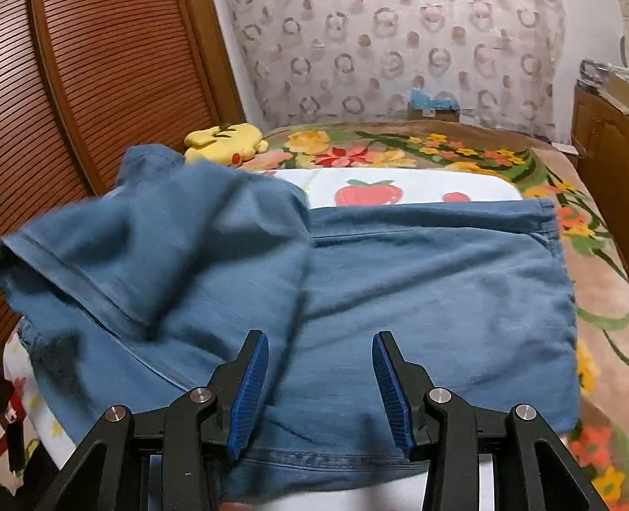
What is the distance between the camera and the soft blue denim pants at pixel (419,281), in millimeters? Around 221 mm
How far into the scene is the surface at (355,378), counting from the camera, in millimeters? Around 166 mm
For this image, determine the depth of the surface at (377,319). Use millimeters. Around 203 mm
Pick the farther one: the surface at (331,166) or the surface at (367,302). The surface at (331,166)
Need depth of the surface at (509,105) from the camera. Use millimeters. Around 1449 mm
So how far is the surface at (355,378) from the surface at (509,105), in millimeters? Around 2027 mm
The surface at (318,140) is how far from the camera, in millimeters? Around 1224 mm
